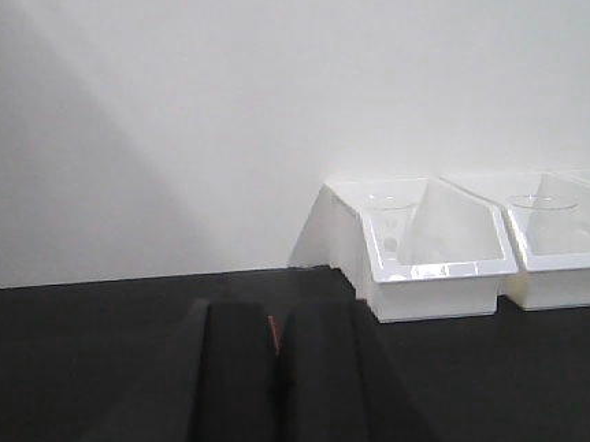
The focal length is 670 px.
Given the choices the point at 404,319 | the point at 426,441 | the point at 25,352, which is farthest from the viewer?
the point at 404,319

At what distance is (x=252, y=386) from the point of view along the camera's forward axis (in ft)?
0.296

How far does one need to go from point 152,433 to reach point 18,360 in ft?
2.068

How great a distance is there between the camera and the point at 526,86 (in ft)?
2.978

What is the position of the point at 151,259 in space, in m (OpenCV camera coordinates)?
(-0.185, 0.049, 0.871)

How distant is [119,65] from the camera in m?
0.806

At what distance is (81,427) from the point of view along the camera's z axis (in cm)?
53.6

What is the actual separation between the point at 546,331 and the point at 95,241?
534mm

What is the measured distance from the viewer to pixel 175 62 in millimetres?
817

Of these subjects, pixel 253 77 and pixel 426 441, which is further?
pixel 253 77

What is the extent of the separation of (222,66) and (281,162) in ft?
0.471

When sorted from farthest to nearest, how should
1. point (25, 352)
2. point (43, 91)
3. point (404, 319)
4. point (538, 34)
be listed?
point (538, 34)
point (43, 91)
point (404, 319)
point (25, 352)

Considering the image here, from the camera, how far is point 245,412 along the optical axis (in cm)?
8.5

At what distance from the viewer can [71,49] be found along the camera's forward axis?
79.2cm

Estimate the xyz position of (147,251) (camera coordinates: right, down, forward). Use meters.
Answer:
(-0.189, 0.038, 0.867)

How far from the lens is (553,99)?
0.919 meters

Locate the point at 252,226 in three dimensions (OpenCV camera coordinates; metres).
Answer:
(-0.056, 0.007, 0.886)

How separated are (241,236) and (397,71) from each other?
29.5 cm

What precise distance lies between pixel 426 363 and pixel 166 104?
1.436ft

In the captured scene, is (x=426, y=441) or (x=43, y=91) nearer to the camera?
(x=426, y=441)

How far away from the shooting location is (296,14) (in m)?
0.830

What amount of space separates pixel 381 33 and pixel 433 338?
39.6 centimetres

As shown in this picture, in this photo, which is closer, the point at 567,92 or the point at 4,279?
the point at 4,279
